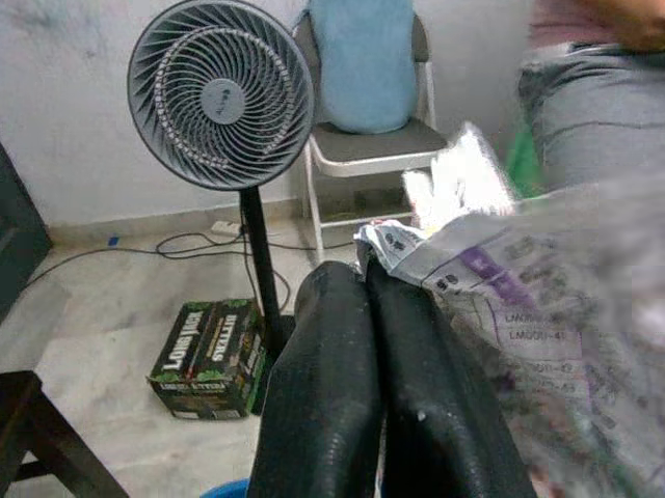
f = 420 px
Give me the depth of the spot at pixel (404, 98).
A) 119cm
B) 48cm
C) 75cm
A
I need to know which of the spot at pixel (65, 49) and the crumpled printed plastic wrapper seen at (520, 292) is farther from the camera.
A) the crumpled printed plastic wrapper seen at (520, 292)
B) the spot at pixel (65, 49)
B
how far behind the spot at pixel (510, 351), depth-wise, is the light blue cushion seen at (364, 62)?
A) 105cm
B) 201cm
A
Along the viewing direction, how far away is the spot at pixel (130, 460)?
A) 150cm
B) 87cm
B
how far apart the crumpled printed plastic wrapper seen at (520, 292) and the light blue cushion seen at (364, 62)
A) 68cm
B) 118cm
B
How do the spot at pixel (303, 173) and the spot at pixel (102, 468) compare, which is closer to the camera?
A) the spot at pixel (102, 468)
B) the spot at pixel (303, 173)
A
